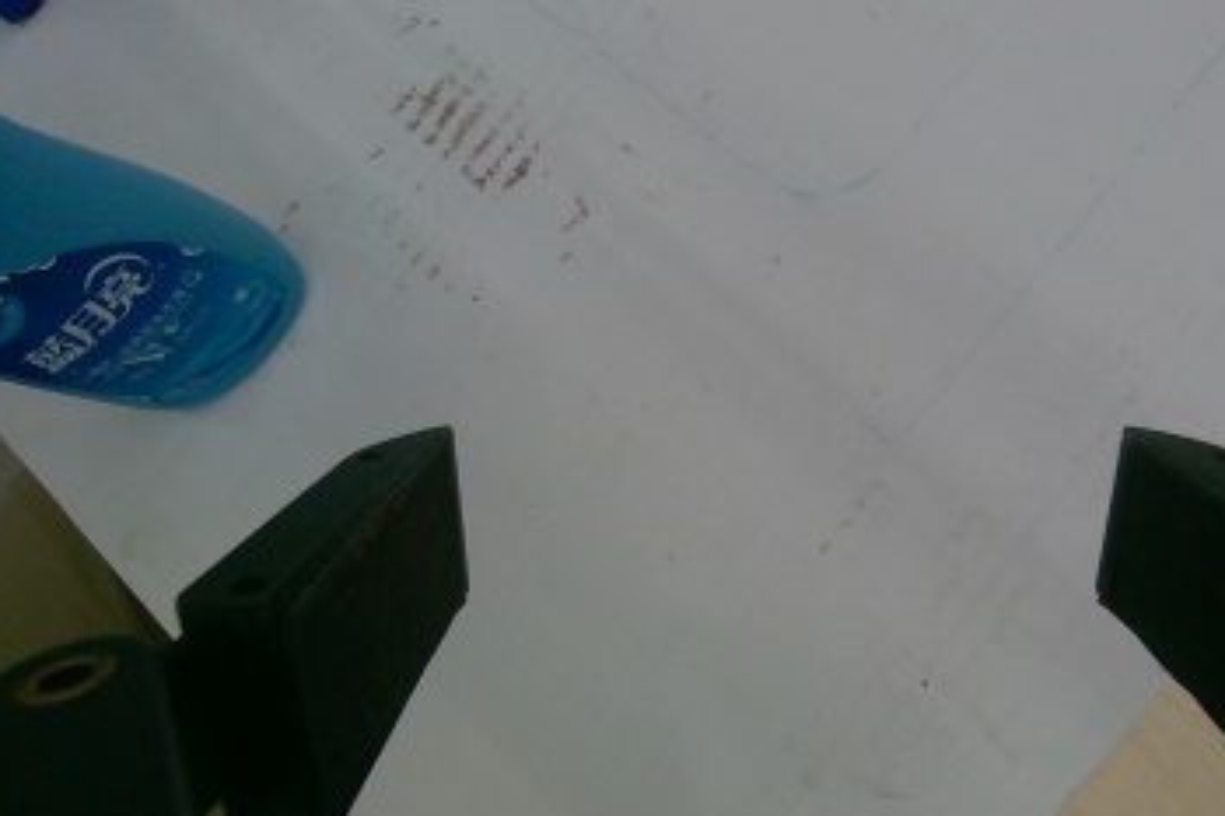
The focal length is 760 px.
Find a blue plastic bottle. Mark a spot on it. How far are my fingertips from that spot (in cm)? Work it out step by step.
Where the fingertips would meet: pixel (769, 463), depth ≈ 11.2 cm
Blue plastic bottle: pixel (134, 288), depth ≈ 25.5 cm
Ahead = object depth - fingertip depth = 25.5 - 11.2 = 14.3 cm
Right of the fingertips ≈ -20.3 cm
Down from the fingertips ≈ -5.1 cm
Total distance = √(ahead² + right² + down²) = √(14.3² + (-20.3)² + (-5.1)²) = 25.3 cm
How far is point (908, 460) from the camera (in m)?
0.281
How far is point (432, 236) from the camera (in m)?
0.321
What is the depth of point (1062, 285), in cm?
28.3
